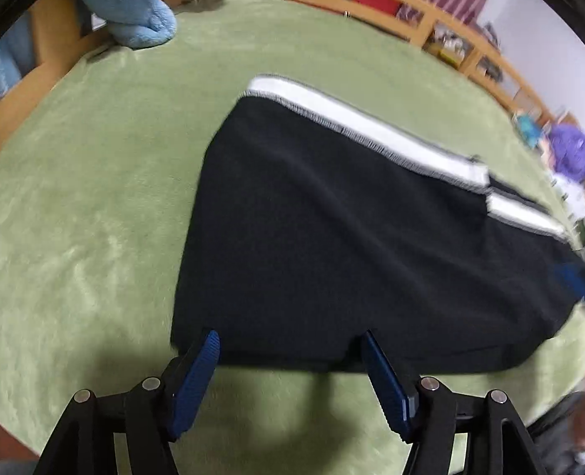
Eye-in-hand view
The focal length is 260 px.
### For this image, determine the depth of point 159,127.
Roughly 21.0 centimeters.

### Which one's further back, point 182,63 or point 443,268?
Point 182,63.

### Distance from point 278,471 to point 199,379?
Roughly 8.1 centimeters.

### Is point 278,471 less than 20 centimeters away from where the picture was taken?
Yes.

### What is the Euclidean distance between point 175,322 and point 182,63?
Roughly 36.3 centimeters.

